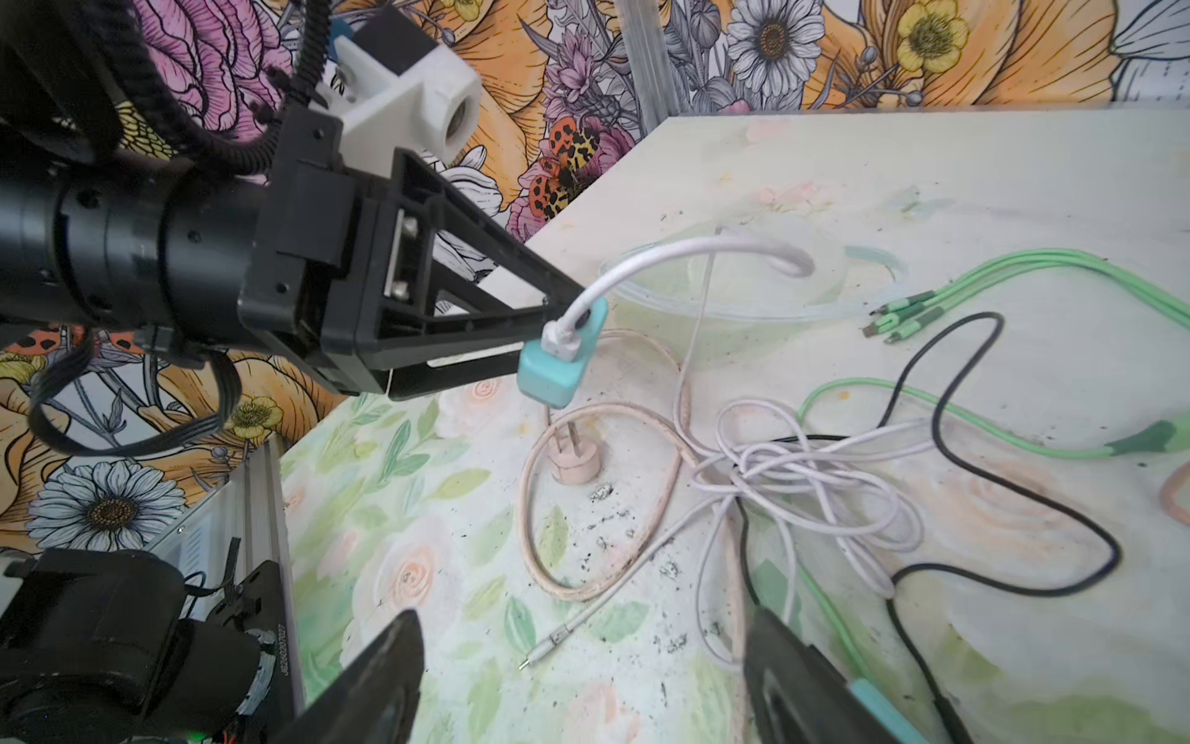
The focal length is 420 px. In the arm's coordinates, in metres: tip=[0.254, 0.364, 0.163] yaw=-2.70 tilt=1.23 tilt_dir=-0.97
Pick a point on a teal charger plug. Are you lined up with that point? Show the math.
Teal charger plug: at (547, 378)
Where the gripper would land if lowered vertically: (708, 715)
Error right in the picture ≈ -0.016 m
Error up in the picture ≈ 0.086 m
Picture right, in the arm's axes = (cos(yaw), sin(yaw)) = (cos(-2.70), sin(-2.70)) = (-0.904, -0.427)
Picture up, in the arm's axes = (-sin(yaw), cos(yaw)) = (0.427, -0.904)
Move = error right × picture right + error up × picture up = -0.016 × (-0.904, -0.427) + 0.086 × (0.427, -0.904) = (0.051, -0.071) m
New position = tip + move = (0.254, 0.364) + (0.051, -0.071) = (0.305, 0.293) m
Distance to move = √(0.051² + (-0.071)²) = 0.087 m
Lined up (within 0.02 m)? 0.087 ≥ 0.02, so no
